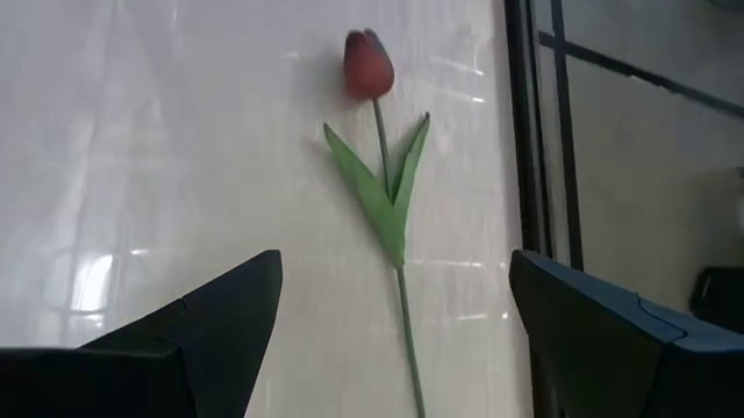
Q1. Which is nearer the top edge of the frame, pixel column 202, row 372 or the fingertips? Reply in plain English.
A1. The fingertips are nearer the top of the frame than pixel column 202, row 372.

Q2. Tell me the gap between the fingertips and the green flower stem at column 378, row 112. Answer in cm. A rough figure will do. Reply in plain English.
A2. Straight-line range from the fingertips to the green flower stem at column 378, row 112: 19 cm.

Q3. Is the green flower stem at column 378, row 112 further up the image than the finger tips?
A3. Yes.

